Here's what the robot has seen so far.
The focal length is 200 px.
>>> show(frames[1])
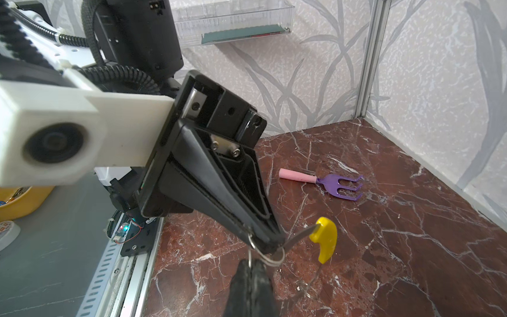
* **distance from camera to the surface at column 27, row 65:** 0.077 meters.
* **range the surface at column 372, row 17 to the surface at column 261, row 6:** 0.361 meters.
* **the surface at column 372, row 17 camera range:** 0.633 meters.
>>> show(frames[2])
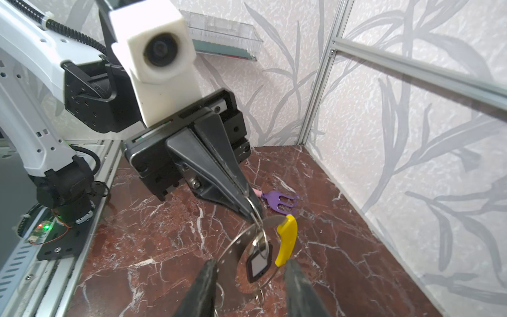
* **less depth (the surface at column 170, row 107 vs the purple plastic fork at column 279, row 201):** The surface at column 170, row 107.
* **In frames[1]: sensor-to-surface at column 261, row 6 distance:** 0.561 meters.
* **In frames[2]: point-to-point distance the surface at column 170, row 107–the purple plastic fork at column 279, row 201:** 0.491 meters.
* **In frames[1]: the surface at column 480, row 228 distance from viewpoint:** 0.409 meters.
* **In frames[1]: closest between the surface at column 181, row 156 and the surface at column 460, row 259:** The surface at column 181, row 156.
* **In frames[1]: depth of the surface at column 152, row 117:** 0.126 meters.
